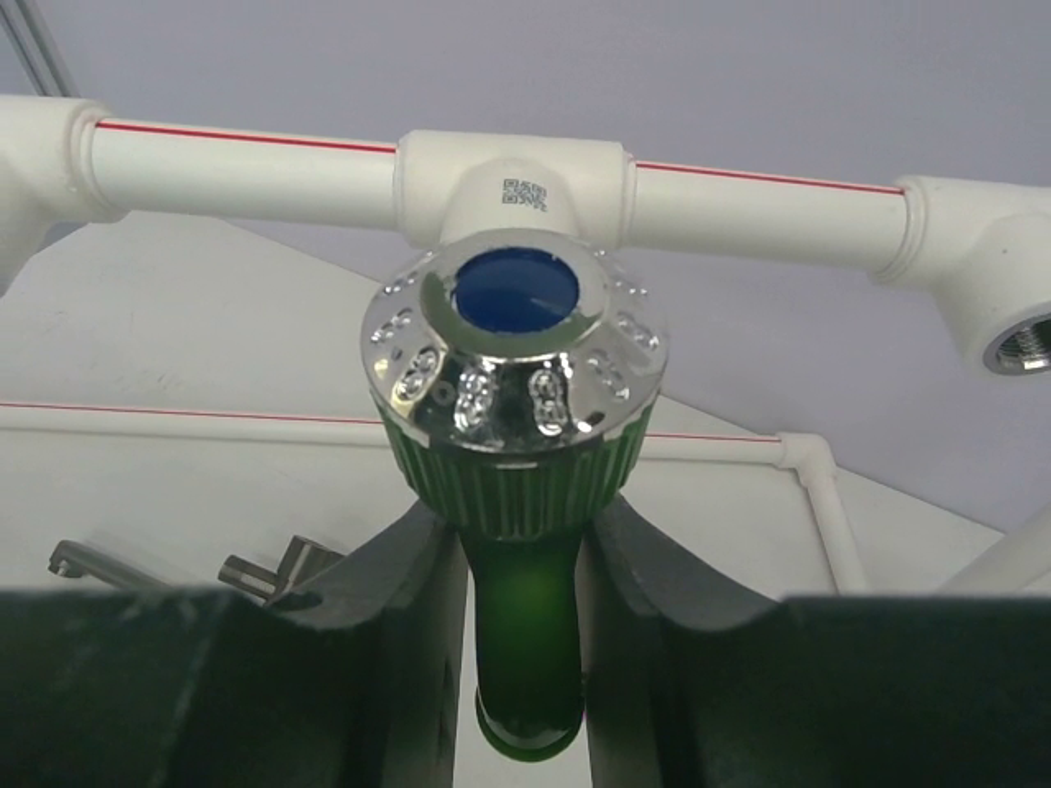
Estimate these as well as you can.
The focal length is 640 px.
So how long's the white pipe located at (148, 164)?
About 0.084 m.
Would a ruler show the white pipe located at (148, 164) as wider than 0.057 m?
No.
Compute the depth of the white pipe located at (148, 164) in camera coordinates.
About 0.176 m.
